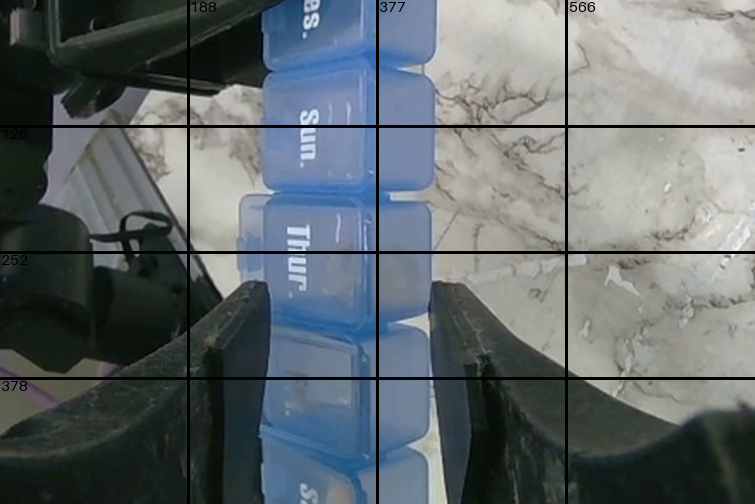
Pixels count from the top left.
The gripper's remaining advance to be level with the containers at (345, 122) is 0.8 inches.
